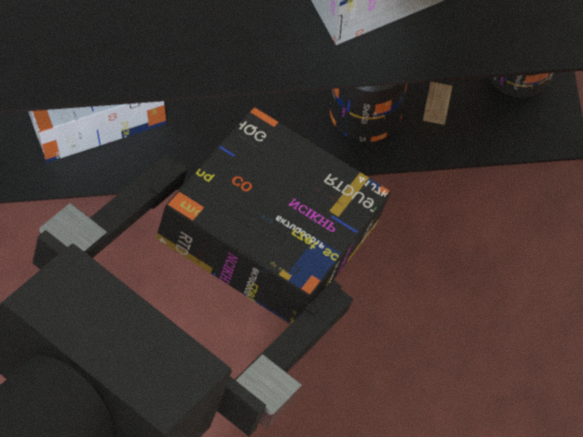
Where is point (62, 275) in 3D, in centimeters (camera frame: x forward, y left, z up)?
(76.2, 9.8, -2.4)

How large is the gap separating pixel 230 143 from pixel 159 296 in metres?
0.815

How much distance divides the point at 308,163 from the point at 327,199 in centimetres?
2.2

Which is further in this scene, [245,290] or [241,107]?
[241,107]

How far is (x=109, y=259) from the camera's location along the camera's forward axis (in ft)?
5.445

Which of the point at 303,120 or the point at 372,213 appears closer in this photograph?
the point at 372,213

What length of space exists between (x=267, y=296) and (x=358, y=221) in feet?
0.186

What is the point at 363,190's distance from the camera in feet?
2.774

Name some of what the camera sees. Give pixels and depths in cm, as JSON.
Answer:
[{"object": "box", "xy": [272, 215], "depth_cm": 82.4}]

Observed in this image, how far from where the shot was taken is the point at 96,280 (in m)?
0.764

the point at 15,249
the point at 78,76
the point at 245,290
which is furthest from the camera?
the point at 15,249

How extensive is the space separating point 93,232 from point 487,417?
2.833 ft

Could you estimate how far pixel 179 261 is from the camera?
1660 millimetres

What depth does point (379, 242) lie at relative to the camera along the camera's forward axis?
65.82 inches

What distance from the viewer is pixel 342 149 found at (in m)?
1.704

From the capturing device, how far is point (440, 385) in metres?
1.617

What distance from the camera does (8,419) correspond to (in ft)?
2.344

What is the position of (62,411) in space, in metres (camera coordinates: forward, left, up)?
(0.723, 0.093, -0.078)
